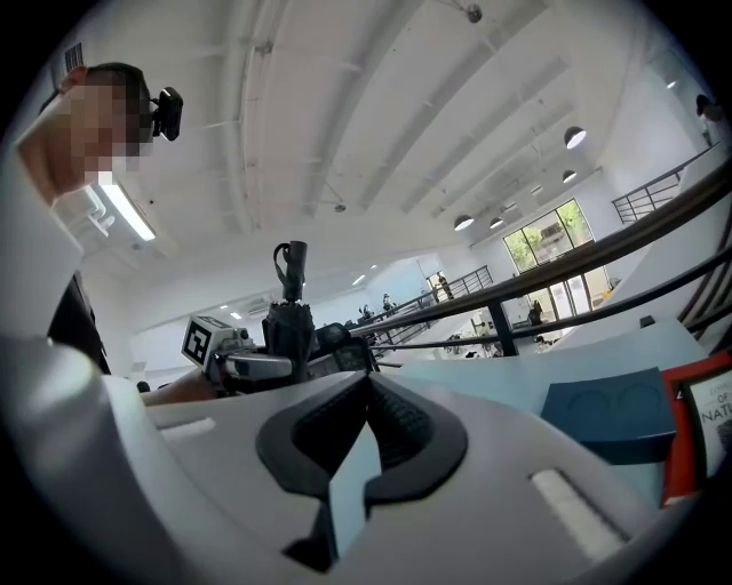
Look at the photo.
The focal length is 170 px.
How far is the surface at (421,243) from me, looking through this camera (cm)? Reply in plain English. The distance between the lens and the surface at (421,243) is 537.5 centimeters.
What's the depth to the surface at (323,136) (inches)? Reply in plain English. Measured from the camera, the surface at (323,136) is 80.9 inches away.
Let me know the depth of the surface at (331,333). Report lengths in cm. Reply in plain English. The surface at (331,333) has a depth from the camera of 115.5 centimeters.
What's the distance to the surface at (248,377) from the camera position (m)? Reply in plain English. Seen from the camera, the surface at (248,377) lies at a depth of 0.180 meters.
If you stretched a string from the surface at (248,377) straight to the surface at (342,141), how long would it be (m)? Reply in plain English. Taking depth into account, the surface at (248,377) and the surface at (342,141) are 3.033 meters apart.
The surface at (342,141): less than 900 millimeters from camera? No.
